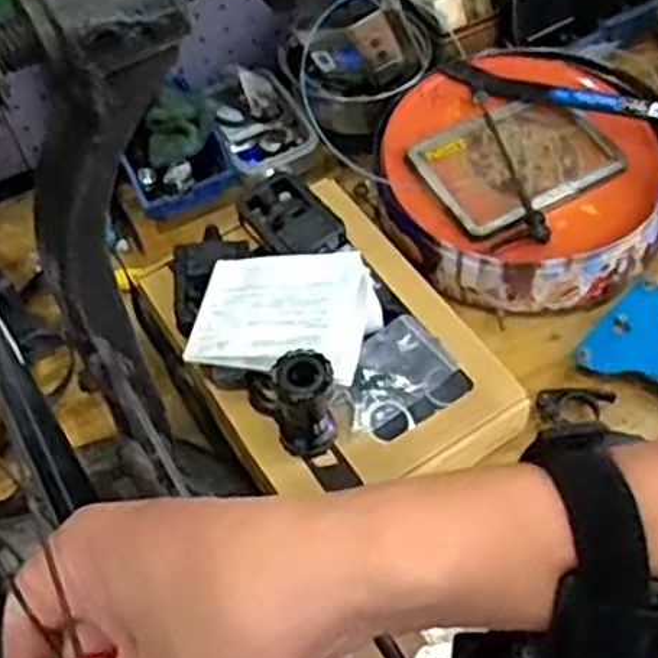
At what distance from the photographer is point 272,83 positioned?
1.013 meters

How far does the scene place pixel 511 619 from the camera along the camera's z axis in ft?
0.874

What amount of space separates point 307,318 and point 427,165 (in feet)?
0.754

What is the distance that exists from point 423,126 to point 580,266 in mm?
212

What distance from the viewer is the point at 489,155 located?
2.911ft

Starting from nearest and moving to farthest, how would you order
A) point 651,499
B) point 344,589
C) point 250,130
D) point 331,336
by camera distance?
1. point 344,589
2. point 651,499
3. point 331,336
4. point 250,130

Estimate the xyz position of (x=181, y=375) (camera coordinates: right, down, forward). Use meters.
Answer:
(-0.138, 0.043, 0.848)

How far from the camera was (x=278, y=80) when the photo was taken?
1.021 meters

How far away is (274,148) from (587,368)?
0.427 m

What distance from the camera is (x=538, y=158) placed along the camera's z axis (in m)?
0.888

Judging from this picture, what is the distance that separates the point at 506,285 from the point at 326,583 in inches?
25.26

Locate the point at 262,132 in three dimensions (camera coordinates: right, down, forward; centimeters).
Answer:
(-7.6, -22.3, 101.9)

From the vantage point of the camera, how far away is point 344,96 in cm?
99.1

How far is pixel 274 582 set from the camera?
24.5 cm

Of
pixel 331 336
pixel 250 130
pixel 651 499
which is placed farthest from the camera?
pixel 250 130

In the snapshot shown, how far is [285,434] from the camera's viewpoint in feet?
2.448

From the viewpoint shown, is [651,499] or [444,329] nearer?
[651,499]

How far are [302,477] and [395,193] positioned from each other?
0.302 metres

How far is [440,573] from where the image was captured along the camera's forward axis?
24.9 cm

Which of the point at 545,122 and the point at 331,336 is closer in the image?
the point at 331,336

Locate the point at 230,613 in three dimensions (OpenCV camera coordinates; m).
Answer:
(-0.026, 0.076, 0.247)

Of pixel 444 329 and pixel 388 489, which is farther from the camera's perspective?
pixel 444 329

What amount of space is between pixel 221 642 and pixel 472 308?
2.175ft
